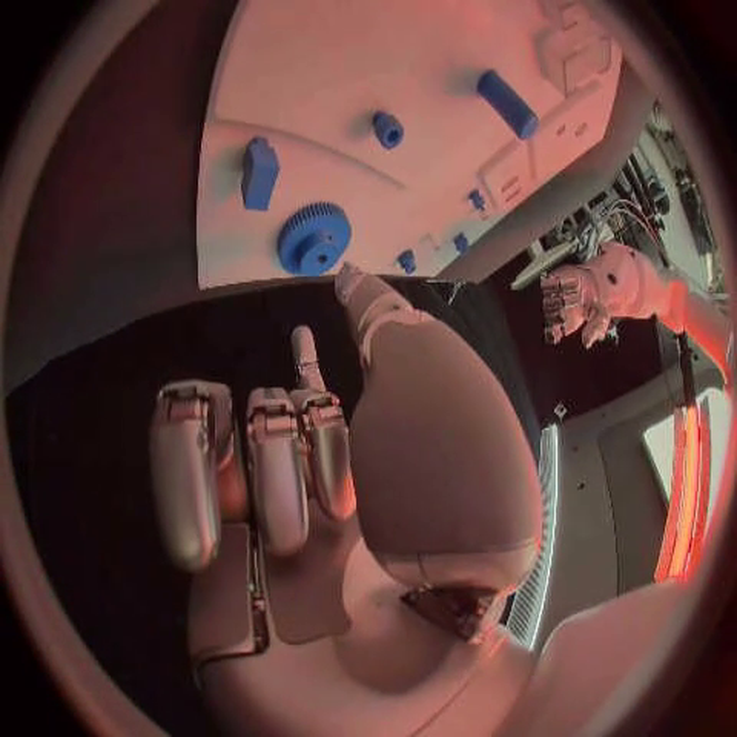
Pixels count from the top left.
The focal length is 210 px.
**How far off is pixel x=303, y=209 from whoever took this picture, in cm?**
Somewhere near 12.5 cm.

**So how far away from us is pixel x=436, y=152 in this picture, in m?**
That's 0.114 m.

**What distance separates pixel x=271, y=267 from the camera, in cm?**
Pixel x=271, y=267 sits about 16.0 cm away.

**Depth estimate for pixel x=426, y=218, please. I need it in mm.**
Depth: 201 mm.

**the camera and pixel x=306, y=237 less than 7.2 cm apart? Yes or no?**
no

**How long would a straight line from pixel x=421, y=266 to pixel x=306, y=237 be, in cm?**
Approximately 23.2 cm.

